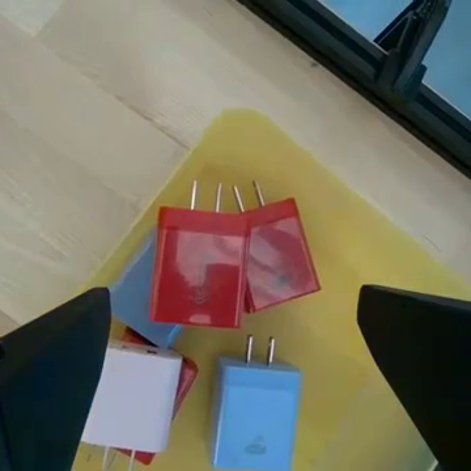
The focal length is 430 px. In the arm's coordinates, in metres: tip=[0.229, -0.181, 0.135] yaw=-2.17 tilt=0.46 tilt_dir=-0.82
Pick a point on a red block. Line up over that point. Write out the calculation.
Red block: at (203, 236)
Where the gripper would land: (199, 289)
Error right in the image ~ 0.001 m
Error up in the image ~ 0.025 m
Image right, in the arm's axes = (cos(yaw), sin(yaw)) = (cos(-2.17), sin(-2.17)) = (-0.564, -0.826)
Image up, in the arm's axes = (-sin(yaw), cos(yaw)) = (0.826, -0.564)
Move = error right * image right + error up * image up = 0.001 * (-0.564, -0.826) + 0.025 * (0.826, -0.564) = (0.020, -0.015) m
New position = tip + move = (0.229, -0.181) + (0.020, -0.015) = (0.249, -0.196) m
Length of the move = sqrt(0.020**2 + (-0.015)**2) = 0.025 m
Lined up to begin with (within 0.02 m)? 0.025 >= 0.02, so no
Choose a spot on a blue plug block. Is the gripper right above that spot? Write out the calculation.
Blue plug block: at (130, 289)
Where the gripper would land: (199, 289)
Error right in the image ~ -0.034 m
Error up in the image ~ -0.001 m
Image right, in the arm's axes = (cos(yaw), sin(yaw)) = (cos(-2.17), sin(-2.17)) = (-0.564, -0.826)
Image up, in the arm's axes = (-sin(yaw), cos(yaw)) = (0.826, -0.564)
Move = error right * image right + error up * image up = -0.034 * (-0.564, -0.826) + (-0.001) * (0.826, -0.564) = (0.018, 0.029) m
New position = tip + move = (0.229, -0.181) + (0.018, 0.029) = (0.247, -0.152) m
Length of the move = sqrt(0.018**2 + 0.029**2) = 0.034 m
Lined up (within 0.02 m)? 0.034 >= 0.02, so no
